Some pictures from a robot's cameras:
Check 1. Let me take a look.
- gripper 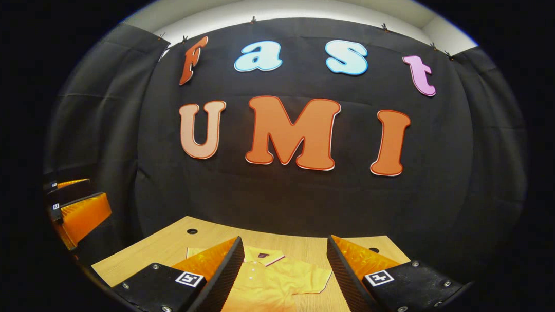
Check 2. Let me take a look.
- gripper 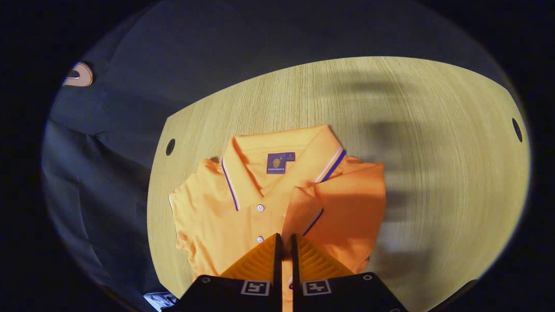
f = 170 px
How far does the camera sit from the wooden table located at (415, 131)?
5.3 inches
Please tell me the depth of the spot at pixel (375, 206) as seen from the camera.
5.3 inches
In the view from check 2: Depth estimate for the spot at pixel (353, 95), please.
7.3 inches
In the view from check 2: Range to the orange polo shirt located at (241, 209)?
8.1 inches
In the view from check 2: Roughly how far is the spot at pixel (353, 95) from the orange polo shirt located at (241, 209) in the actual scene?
9.0 inches
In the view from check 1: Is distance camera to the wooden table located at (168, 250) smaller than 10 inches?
No
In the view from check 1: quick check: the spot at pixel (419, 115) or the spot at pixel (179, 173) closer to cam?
The spot at pixel (419, 115)
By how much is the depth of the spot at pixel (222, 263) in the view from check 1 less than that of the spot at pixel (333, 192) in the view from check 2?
2.6 inches
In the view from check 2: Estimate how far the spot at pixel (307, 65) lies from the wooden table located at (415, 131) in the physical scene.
8.0 inches
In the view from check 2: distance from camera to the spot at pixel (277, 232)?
6.8 inches
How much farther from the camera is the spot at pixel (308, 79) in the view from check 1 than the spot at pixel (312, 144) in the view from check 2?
17.6 inches
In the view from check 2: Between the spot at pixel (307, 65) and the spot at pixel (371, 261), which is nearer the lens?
The spot at pixel (371, 261)
